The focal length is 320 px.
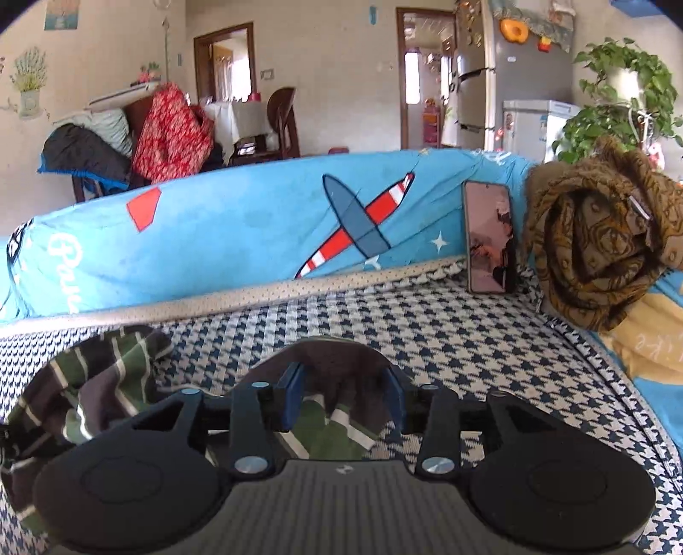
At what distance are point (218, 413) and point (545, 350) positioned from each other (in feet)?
1.084

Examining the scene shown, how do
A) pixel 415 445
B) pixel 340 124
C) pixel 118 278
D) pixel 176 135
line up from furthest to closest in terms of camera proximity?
1. pixel 340 124
2. pixel 176 135
3. pixel 118 278
4. pixel 415 445

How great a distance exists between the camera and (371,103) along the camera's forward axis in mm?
3181

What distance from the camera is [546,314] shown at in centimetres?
35.4

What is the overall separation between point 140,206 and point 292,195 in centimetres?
22.5

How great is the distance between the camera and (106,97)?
2.979 ft

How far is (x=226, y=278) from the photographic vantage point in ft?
1.357

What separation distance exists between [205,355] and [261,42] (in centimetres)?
409.7

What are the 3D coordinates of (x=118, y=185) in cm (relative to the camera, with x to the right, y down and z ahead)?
(-105.3, -51.5, 114.4)

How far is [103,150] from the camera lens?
105.5 centimetres

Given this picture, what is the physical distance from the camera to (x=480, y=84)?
1379 millimetres

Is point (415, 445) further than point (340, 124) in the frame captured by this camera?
No

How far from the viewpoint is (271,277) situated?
42.2cm

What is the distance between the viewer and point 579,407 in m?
0.222

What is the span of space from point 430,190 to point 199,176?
0.325 m

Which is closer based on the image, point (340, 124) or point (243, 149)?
point (243, 149)

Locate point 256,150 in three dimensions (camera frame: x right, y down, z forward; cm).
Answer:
(-65.9, -110.0, 215.9)

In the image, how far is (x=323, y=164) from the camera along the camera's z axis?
1.319ft

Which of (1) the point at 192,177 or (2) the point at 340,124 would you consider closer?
(1) the point at 192,177

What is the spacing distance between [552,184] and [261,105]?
2.072 meters

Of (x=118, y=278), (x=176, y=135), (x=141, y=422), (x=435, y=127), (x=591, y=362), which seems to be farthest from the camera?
(x=435, y=127)

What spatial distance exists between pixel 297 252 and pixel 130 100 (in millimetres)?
1298

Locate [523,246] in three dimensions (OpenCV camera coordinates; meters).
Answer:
(0.205, -0.057, 0.320)
